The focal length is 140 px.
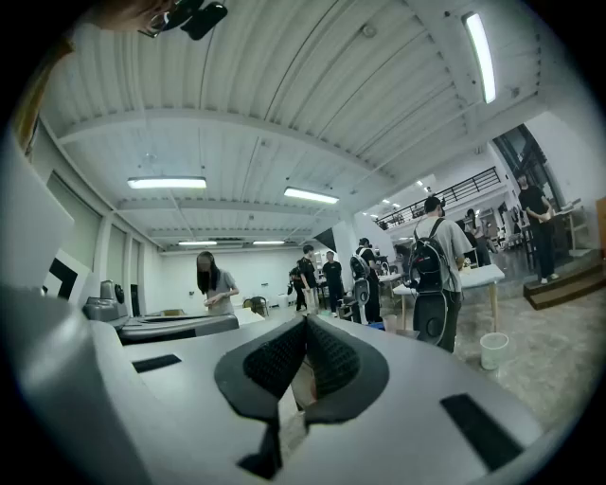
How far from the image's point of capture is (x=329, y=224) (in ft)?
16.14

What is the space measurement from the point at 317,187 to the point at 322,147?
1.23m

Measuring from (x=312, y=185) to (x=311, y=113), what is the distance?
1579mm

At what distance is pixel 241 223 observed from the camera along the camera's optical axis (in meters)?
4.08

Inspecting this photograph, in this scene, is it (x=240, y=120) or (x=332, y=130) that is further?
(x=332, y=130)

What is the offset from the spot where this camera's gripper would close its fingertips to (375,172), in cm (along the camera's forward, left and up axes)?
(236.8, -134.1, 146.6)

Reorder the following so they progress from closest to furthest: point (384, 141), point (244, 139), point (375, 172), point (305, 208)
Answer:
point (244, 139) → point (384, 141) → point (375, 172) → point (305, 208)

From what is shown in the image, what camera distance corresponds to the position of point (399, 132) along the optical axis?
1678mm

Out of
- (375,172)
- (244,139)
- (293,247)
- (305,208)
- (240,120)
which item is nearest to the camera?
(240,120)

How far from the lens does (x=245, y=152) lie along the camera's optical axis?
1784 millimetres

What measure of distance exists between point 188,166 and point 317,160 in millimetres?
2088

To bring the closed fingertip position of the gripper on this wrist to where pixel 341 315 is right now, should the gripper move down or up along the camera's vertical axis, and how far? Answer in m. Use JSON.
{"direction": "down", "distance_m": 0.486}

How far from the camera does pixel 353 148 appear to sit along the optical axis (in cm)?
203.1

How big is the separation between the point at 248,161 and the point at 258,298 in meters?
4.47

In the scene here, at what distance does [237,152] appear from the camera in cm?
174.1

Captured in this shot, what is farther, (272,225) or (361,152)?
(272,225)

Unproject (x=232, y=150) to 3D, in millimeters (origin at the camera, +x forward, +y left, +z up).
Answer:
(1683, 1051, 1347)

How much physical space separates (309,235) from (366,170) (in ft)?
11.60

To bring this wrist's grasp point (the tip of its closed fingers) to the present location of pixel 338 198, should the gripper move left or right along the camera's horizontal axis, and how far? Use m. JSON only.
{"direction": "right", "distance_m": 0.690}

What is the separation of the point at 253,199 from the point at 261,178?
747mm

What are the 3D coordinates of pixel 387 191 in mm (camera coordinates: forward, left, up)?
(3072, -1939, 1286)

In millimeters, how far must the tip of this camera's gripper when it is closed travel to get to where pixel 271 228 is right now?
5054

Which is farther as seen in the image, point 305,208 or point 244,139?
point 305,208

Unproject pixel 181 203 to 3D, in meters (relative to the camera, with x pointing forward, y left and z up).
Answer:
(2.377, 2.618, 0.881)

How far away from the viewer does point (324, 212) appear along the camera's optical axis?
13.959ft

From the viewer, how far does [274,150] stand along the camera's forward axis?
6.114 feet

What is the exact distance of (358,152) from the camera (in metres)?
2.11
